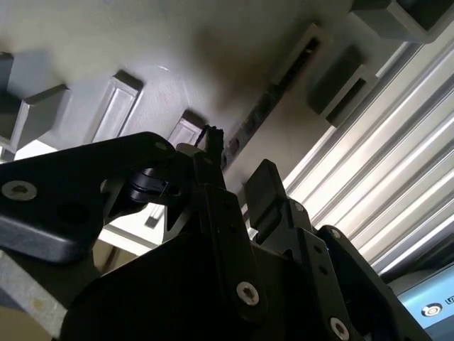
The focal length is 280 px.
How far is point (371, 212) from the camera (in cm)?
23.8
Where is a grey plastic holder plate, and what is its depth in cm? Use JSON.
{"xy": [347, 82], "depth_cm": 15.5}
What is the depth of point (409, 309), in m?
0.241
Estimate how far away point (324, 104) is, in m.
0.167
